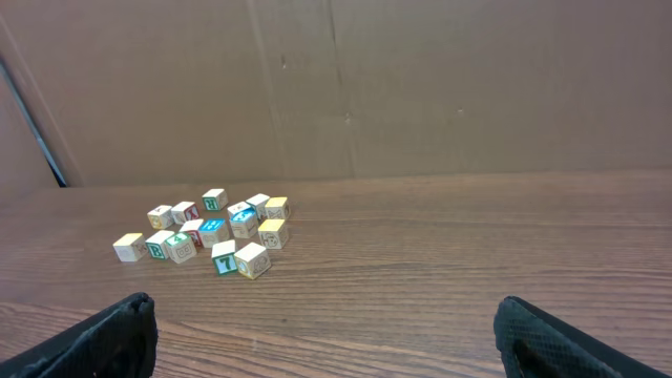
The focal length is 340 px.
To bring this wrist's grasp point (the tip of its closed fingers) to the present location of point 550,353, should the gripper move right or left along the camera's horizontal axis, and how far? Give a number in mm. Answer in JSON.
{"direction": "right", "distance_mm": 48}

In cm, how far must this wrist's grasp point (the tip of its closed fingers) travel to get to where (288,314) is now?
28.3

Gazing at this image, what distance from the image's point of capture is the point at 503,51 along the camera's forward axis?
499 millimetres

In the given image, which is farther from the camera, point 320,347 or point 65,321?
point 65,321

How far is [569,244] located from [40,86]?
1.154m

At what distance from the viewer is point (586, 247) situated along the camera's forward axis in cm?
37.6

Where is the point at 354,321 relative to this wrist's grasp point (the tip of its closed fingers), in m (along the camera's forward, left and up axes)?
(0.239, -0.021, -0.097)

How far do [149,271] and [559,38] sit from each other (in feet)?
2.161

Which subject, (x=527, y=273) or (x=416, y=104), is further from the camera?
(x=416, y=104)

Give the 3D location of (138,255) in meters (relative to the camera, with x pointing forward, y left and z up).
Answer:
(0.504, 0.290, -0.101)

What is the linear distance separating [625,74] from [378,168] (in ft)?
1.256

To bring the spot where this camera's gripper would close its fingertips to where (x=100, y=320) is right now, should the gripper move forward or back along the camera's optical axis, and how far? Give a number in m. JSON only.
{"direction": "back", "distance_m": 0.024}

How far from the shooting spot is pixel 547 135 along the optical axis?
1.745 ft

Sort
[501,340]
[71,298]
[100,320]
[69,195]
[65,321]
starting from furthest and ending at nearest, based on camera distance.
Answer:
[69,195] > [71,298] > [65,321] > [501,340] > [100,320]

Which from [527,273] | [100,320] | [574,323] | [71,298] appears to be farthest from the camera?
[71,298]

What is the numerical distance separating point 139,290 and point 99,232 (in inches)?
10.13

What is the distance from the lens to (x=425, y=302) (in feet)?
1.119

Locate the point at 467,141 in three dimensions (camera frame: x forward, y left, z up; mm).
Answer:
(569, -226, 77)

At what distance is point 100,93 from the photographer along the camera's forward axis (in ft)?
2.576

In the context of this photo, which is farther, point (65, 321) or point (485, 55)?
point (485, 55)

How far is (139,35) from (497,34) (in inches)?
25.92

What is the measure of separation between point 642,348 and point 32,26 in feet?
3.804

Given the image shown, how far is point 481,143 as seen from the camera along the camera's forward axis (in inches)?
22.22

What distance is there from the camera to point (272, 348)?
32.0cm

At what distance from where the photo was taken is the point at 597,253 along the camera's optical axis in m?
0.364

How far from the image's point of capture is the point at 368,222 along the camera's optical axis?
0.499m

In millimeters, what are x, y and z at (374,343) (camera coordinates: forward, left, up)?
(307, -38, -141)
